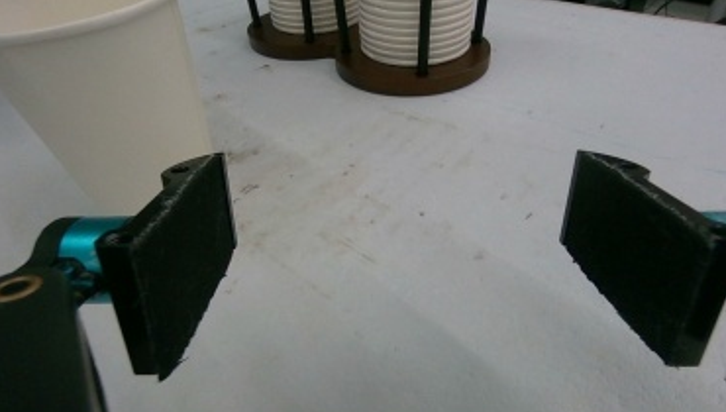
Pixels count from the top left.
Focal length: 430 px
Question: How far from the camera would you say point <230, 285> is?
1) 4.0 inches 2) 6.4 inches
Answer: 2

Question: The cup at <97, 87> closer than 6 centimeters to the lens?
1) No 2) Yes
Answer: 1

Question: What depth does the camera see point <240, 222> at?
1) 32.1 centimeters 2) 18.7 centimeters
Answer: 2

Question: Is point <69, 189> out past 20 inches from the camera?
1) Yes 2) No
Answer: 2

